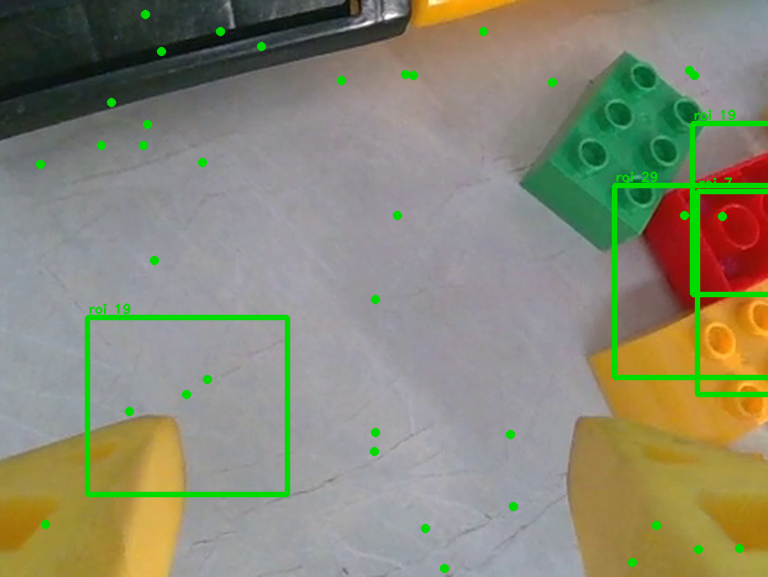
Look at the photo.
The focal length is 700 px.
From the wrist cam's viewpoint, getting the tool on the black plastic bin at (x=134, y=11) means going up.
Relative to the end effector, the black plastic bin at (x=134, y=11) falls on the left.
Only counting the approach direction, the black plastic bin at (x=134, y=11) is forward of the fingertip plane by 8.5 centimeters.
